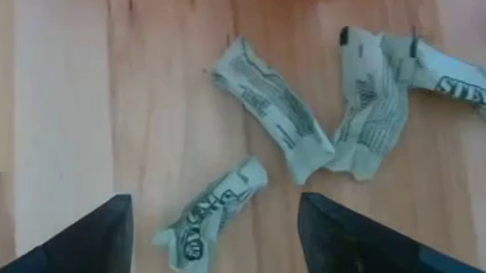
> How much farther forward along the tool axis is the pale green sachet located at 188,238 than the fingertips?
a. 2 cm b. 1 cm c. 7 cm d. 4 cm
d. 4 cm
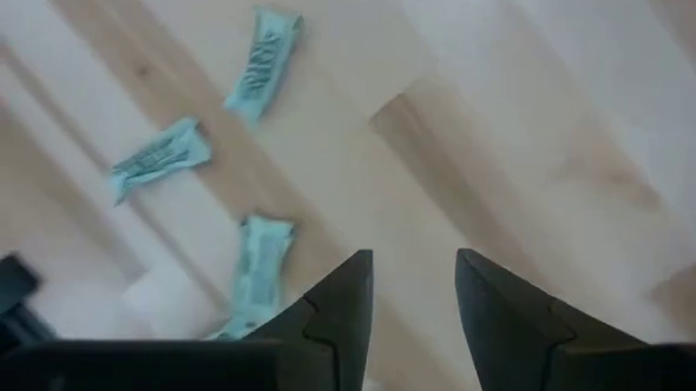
> How much farther forward along the tool axis is the pale green sachet located at 179,150 than the fingertips?
a. 32 cm b. 18 cm c. 10 cm
c. 10 cm
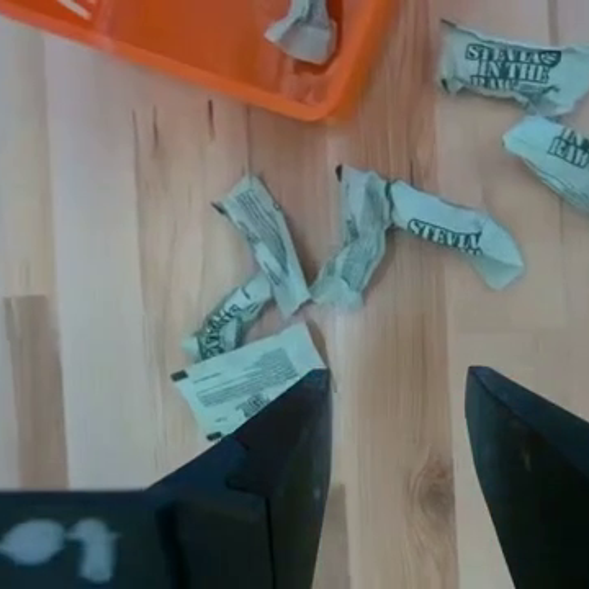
> How much farther forward along the tool axis is the orange bin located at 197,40 than the fingertips?
a. 33 cm b. 15 cm
b. 15 cm
